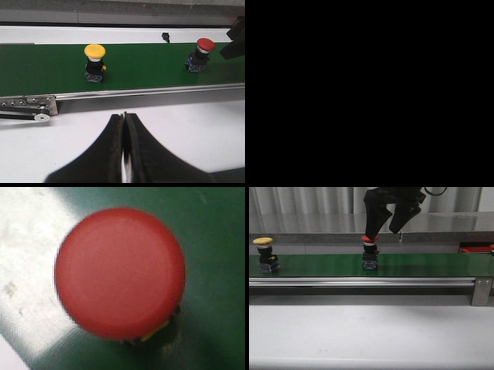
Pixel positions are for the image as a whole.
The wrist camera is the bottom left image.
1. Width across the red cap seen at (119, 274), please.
1.1 inches
